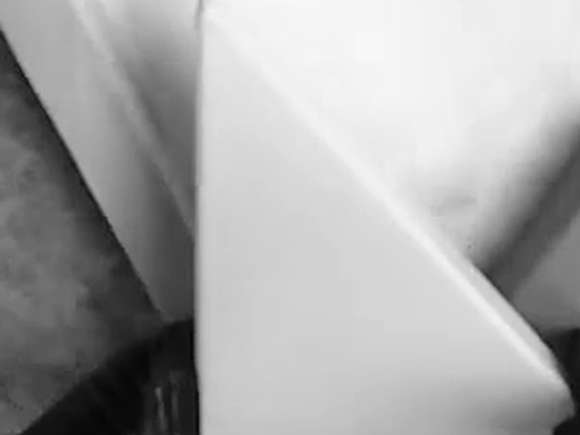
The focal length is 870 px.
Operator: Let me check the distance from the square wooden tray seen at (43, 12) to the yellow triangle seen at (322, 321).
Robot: 50 millimetres
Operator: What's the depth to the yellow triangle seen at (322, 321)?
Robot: 107 millimetres
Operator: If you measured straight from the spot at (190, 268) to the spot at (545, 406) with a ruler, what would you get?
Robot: 50 millimetres
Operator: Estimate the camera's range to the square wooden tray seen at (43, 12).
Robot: 103 millimetres
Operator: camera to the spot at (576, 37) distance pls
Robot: 106 millimetres
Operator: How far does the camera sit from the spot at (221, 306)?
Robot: 105 millimetres
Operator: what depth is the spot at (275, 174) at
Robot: 100 millimetres
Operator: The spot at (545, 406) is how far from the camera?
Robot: 111 millimetres
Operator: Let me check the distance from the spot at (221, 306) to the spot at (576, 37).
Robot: 55 millimetres
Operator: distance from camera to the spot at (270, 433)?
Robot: 115 millimetres
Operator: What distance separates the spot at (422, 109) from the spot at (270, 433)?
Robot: 47 millimetres
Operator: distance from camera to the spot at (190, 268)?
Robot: 120 millimetres
